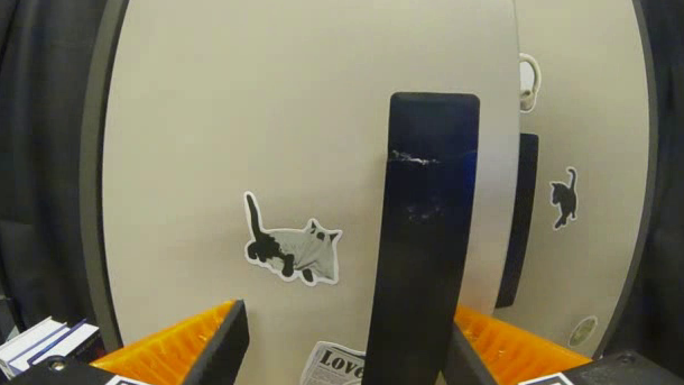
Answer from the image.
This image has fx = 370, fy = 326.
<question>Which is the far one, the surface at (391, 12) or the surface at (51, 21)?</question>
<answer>The surface at (51, 21).</answer>
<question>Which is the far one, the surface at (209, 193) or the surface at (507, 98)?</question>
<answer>The surface at (209, 193).</answer>
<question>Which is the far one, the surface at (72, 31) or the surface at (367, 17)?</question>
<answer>The surface at (72, 31).</answer>
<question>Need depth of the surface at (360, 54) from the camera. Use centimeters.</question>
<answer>13.3 cm.</answer>
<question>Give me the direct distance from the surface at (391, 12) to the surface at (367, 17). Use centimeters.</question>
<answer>1.1 cm.</answer>
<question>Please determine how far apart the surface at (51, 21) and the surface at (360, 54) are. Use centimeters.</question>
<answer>63.6 cm.</answer>
